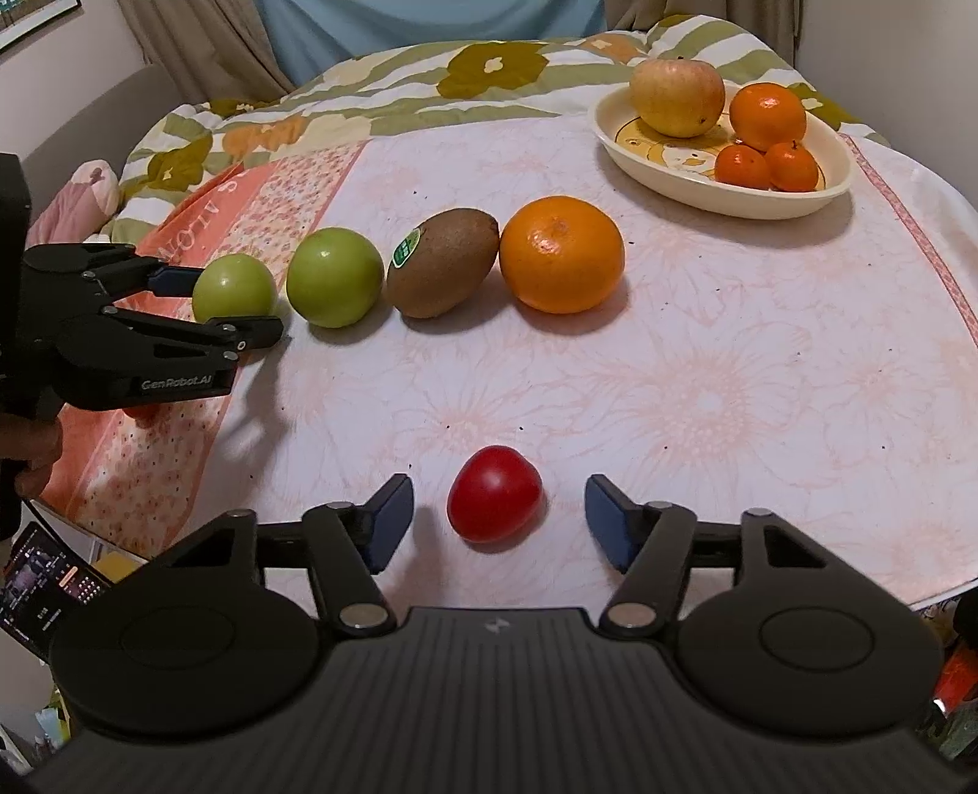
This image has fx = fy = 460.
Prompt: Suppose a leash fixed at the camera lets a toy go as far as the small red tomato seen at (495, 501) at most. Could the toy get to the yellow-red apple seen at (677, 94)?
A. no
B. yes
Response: A

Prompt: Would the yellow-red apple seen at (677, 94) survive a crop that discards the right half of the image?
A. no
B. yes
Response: A

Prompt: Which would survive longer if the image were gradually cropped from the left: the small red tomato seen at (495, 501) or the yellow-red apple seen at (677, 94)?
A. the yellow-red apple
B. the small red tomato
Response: A

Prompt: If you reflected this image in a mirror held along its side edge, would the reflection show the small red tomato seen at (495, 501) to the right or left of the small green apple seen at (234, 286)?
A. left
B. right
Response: A

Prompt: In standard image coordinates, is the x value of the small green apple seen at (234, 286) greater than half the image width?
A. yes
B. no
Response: B

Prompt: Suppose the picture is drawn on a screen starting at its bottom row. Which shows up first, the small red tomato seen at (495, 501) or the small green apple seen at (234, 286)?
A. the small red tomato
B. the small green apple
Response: A

